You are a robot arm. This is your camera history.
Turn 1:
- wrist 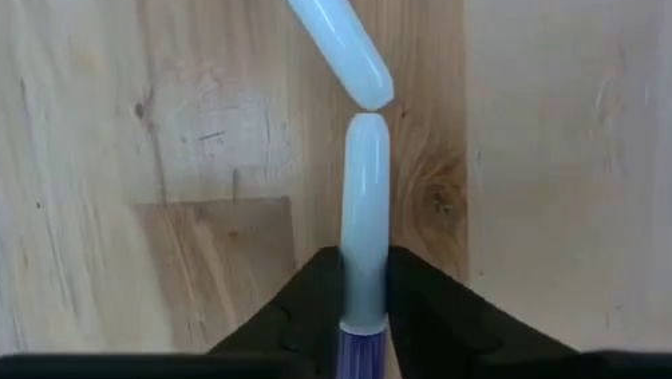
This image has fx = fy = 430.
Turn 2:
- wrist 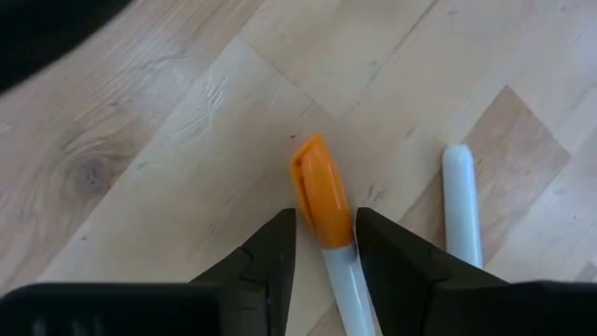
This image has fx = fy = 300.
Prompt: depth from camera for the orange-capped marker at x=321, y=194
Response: 0.09 m.

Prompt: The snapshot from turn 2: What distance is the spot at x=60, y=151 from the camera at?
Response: 0.08 m.

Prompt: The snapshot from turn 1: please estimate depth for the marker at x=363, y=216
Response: 0.09 m.

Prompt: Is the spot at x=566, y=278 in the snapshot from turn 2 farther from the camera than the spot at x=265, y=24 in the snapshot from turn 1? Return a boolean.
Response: True

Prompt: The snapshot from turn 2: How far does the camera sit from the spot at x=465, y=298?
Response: 0.05 m.

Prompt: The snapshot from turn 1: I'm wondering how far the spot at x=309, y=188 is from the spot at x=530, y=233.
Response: 0.05 m.

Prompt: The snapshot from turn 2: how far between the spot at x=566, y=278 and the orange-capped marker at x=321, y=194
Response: 0.11 m.

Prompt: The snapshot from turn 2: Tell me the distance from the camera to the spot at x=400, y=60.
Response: 0.09 m.

